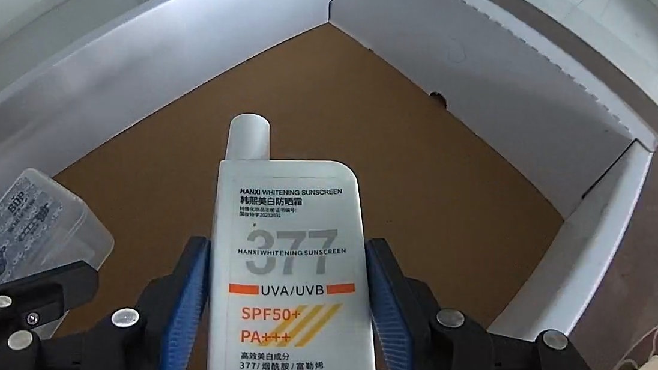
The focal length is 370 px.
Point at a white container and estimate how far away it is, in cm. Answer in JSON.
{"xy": [289, 342], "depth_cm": 9.2}
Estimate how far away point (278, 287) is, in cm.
10.0
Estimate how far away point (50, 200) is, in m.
0.13
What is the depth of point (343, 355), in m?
0.09
